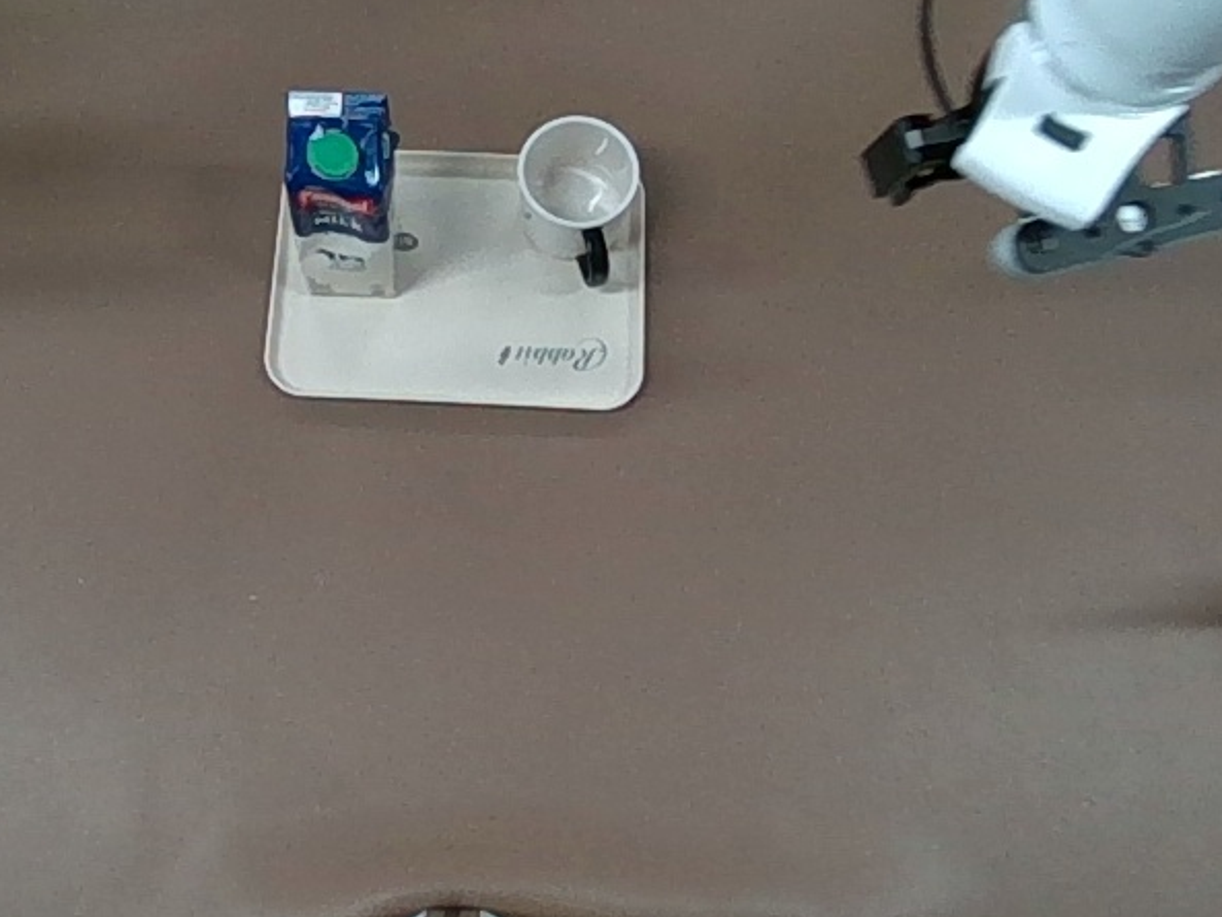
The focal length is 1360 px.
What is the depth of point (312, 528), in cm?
106.2
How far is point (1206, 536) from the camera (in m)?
1.046
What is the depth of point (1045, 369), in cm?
109.2
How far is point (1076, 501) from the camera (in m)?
1.056
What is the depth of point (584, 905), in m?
0.949
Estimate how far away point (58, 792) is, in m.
0.998
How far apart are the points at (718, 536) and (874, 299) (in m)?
0.243
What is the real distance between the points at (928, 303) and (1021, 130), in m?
0.557
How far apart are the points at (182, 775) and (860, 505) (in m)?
0.555
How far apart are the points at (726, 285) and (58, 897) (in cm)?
68.8
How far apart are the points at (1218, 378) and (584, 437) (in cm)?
51.1
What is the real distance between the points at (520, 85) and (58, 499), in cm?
52.2
